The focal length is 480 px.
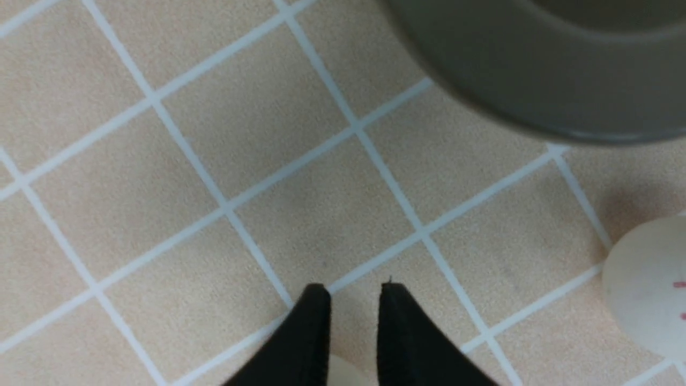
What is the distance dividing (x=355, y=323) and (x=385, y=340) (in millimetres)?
53

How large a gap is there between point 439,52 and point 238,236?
0.103 m

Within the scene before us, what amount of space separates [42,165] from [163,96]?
42 mm

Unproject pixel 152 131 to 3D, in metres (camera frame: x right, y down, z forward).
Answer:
(-0.058, -0.020, 0.146)

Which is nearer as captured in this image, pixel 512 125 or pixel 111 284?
pixel 512 125

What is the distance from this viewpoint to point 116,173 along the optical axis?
0.146 meters

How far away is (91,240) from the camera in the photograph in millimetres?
147

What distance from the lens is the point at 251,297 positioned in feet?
0.491

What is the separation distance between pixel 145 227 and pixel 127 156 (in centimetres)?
2.2

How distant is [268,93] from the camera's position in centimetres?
14.6

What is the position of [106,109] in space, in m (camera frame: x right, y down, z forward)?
(-0.071, -0.027, 0.145)

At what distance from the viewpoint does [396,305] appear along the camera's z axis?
101 mm

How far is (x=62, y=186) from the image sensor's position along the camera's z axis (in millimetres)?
146

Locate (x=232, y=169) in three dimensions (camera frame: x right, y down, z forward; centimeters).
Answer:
(-3.4, -0.9, 14.7)

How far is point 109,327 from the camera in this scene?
14.9 cm

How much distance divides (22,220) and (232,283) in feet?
0.214

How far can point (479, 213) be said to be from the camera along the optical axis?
5.91 inches

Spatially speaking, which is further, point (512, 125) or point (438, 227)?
point (438, 227)

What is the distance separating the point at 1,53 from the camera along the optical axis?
5.63 inches

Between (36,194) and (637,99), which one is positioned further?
(36,194)

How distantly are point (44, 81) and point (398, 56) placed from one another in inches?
4.15
